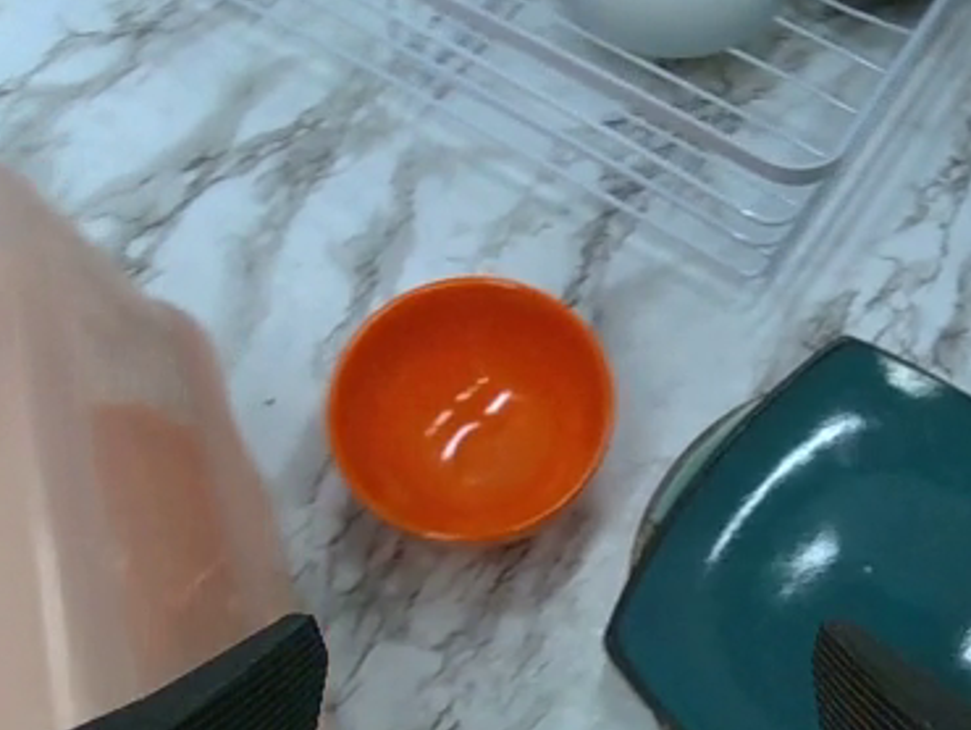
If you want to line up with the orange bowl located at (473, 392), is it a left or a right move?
left
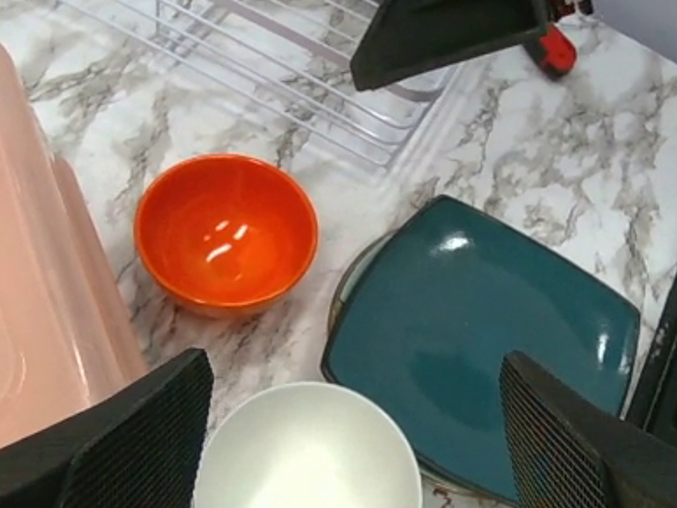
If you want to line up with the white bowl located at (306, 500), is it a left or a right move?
left
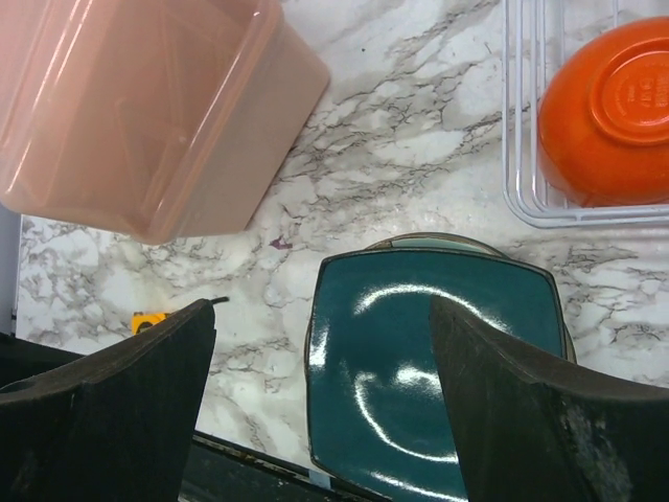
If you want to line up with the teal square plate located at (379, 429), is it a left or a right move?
right
